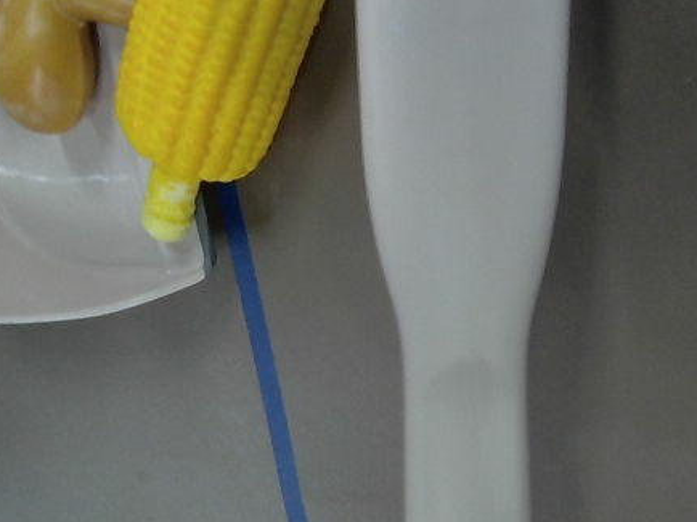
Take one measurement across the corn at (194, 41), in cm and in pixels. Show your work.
True size ≈ 4.8 cm
Edges: (131, 21), (295, 75)
Apparent size = √((295 − 131)² + (75 − 21)²) = 173 px
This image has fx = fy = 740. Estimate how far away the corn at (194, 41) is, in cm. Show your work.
Depth = focal length × true size ÷ apparent size = 740 × 4.8 ÷ 173 = 20.5 cm
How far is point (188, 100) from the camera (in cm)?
20.9
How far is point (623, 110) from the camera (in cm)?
19.2
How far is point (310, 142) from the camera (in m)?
0.246
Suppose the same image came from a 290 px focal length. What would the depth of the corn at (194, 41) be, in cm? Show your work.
Depth = focal length × true size ÷ apparent size = 290 × 4.8 ÷ 173 = 8.0 cm
